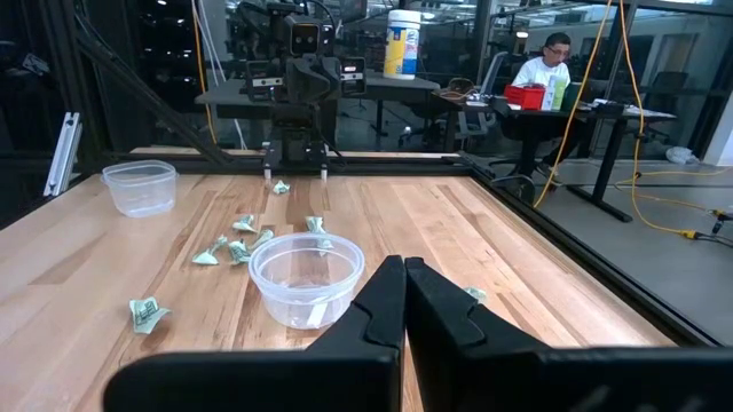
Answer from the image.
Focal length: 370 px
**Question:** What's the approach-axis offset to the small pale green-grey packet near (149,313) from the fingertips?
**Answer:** About 7.3 inches, forward only.

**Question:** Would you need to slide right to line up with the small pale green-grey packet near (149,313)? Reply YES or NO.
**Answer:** NO

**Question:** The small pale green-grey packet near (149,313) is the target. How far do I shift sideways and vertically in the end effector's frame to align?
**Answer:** Shift 8.5 inches left and 6.0 inches down.

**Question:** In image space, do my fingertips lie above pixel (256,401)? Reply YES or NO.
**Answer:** YES.

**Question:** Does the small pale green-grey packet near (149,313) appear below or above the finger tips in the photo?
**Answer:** The small pale green-grey packet near (149,313) appears below the finger tips in the photo.

